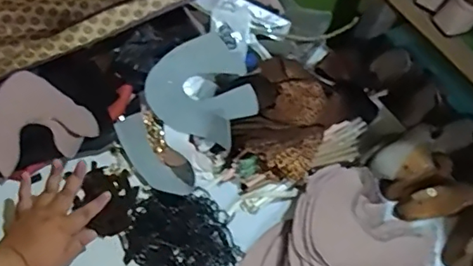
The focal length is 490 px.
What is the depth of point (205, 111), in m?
0.78
